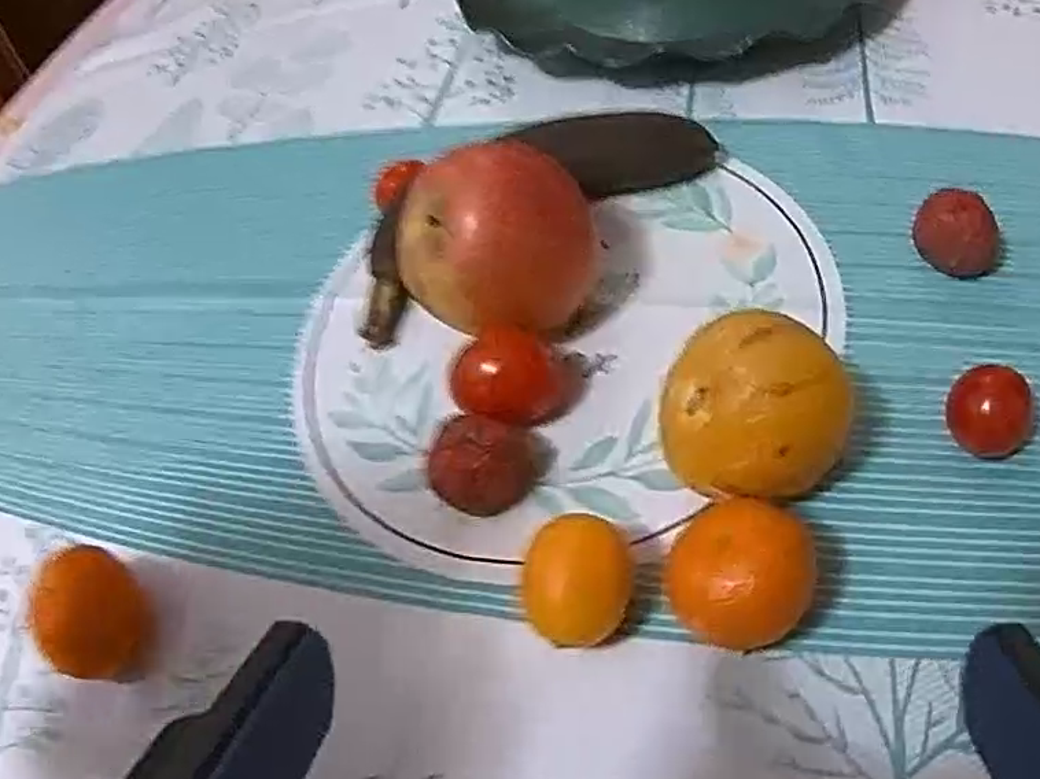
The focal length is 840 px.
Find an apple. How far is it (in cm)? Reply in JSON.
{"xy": [495, 228], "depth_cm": 25.6}
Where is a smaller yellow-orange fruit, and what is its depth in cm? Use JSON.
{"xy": [92, 617], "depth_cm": 22.2}
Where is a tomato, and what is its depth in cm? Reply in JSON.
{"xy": [991, 401], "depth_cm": 23.4}
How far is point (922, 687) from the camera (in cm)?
21.2
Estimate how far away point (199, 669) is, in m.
0.239
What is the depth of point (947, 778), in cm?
19.6
